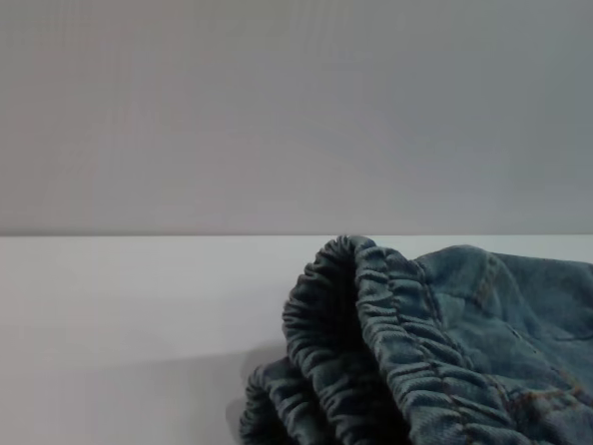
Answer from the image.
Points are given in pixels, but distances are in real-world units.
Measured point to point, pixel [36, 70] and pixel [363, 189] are 23 cm apart.
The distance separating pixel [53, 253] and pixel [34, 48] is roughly 12 cm.
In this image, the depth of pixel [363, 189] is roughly 45 cm.
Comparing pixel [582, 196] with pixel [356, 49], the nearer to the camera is pixel [356, 49].
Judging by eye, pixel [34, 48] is 33 cm from the camera.
